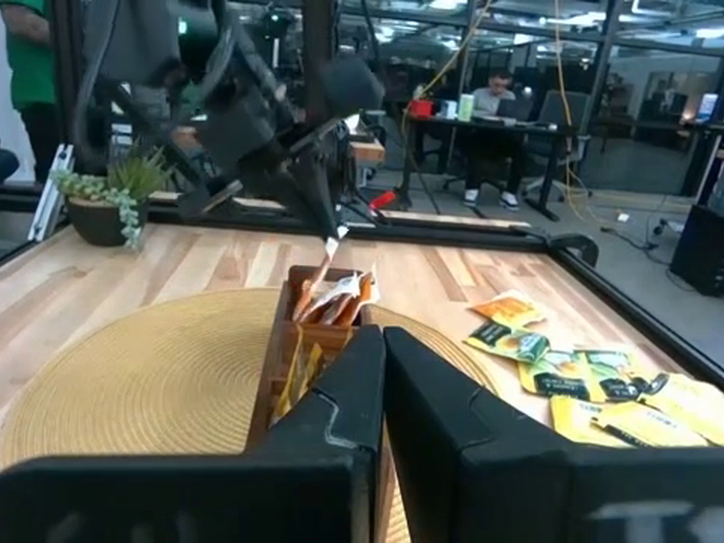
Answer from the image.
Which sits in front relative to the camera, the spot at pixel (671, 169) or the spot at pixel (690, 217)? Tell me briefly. The spot at pixel (690, 217) is closer.
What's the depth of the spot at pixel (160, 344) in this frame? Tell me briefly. It's roughly 0.43 meters from the lens.
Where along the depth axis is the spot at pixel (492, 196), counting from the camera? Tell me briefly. Somewhere near 4.63 meters.
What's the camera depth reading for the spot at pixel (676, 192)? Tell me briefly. 4.74 meters or so.
